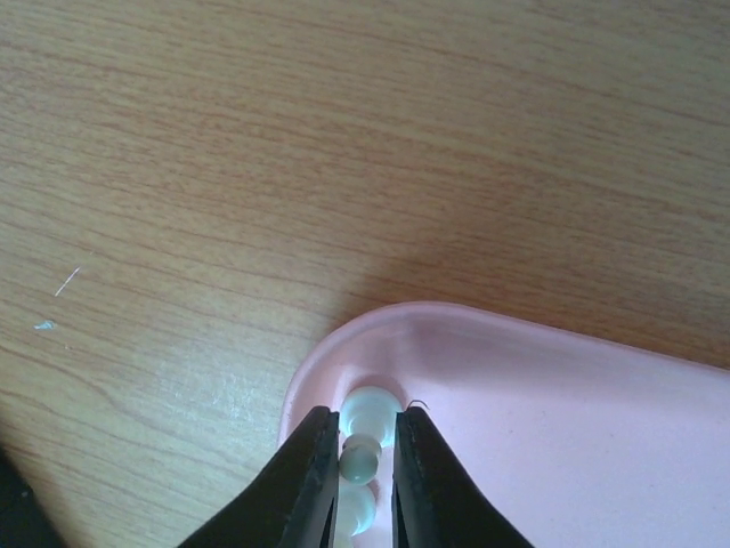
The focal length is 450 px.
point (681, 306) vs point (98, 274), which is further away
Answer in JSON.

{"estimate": "point (98, 274)"}

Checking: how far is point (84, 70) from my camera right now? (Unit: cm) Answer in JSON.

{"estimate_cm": 10.6}

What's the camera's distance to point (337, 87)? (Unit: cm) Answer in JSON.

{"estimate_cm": 9.7}

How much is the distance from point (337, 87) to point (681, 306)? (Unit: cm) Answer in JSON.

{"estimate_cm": 8.9}

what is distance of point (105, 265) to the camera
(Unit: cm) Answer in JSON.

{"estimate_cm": 11.8}

